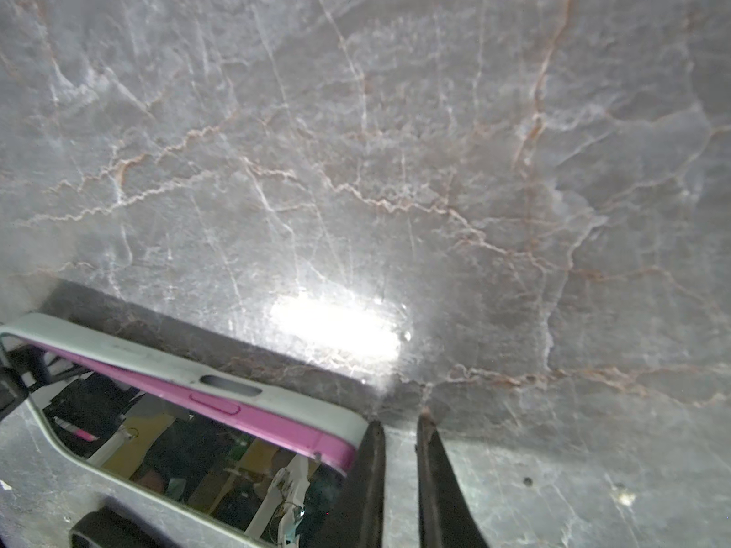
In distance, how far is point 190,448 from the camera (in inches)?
5.34

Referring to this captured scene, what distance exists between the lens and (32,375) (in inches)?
5.54

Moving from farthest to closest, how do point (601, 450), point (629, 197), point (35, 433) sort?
point (35, 433)
point (601, 450)
point (629, 197)

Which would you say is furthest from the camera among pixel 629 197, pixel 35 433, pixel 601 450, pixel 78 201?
pixel 35 433

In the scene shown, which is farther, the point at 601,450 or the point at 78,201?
the point at 78,201

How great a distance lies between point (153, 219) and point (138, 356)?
0.150 ft

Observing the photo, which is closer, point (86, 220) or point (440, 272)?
point (440, 272)

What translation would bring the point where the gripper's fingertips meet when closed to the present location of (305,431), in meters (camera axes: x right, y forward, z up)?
(-0.027, 0.003, 0.002)

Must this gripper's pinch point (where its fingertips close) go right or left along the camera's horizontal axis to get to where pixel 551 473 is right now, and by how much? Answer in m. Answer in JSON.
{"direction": "right", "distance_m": 0.046}

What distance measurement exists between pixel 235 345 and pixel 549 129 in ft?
0.367

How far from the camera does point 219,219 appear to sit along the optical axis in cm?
9.9

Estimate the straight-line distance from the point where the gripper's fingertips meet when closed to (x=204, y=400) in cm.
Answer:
6.2

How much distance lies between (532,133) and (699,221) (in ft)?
0.126

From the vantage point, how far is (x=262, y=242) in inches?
3.78

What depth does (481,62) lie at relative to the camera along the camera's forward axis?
2.41 inches

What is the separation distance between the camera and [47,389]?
0.143 m

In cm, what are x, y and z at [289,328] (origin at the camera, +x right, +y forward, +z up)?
(-2.3, 10.4, -1.6)

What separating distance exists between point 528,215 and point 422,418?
66 millimetres

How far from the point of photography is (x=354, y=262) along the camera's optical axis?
3.45 inches

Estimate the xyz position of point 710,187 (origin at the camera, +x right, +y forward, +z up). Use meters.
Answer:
(0.069, 0.054, 0.016)

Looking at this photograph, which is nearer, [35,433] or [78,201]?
[78,201]

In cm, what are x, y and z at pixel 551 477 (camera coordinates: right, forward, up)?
(5.6, 8.9, -5.7)

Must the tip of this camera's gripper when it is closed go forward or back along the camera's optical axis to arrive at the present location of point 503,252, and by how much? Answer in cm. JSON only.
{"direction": "back", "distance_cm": 2.3}

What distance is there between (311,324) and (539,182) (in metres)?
0.074

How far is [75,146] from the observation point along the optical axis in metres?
0.108

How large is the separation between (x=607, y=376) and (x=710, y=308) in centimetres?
2.6

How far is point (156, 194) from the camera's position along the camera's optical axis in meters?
0.104
